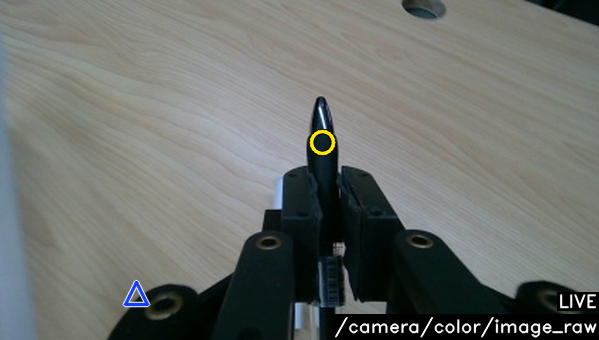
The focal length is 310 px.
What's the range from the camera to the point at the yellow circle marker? 0.097 m
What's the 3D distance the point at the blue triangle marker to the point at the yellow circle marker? 0.157 m
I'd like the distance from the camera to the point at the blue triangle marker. 0.181 m
